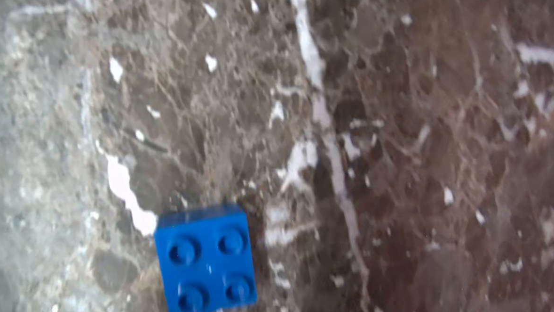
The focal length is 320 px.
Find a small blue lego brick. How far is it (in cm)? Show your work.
Pixel: (202, 242)
Edge pixels: (161, 269), (251, 254)
Size in pixels = √((251 − 161)² + (269 − 254)²) = 91 px
Physical size ≈ 3.1 cm
Depth = focal length × physical size ÷ size in pixels = 320 × 3.1 ÷ 91 = 10.9 cm
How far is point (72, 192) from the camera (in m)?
0.12
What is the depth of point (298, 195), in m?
0.13
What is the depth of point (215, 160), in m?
0.12
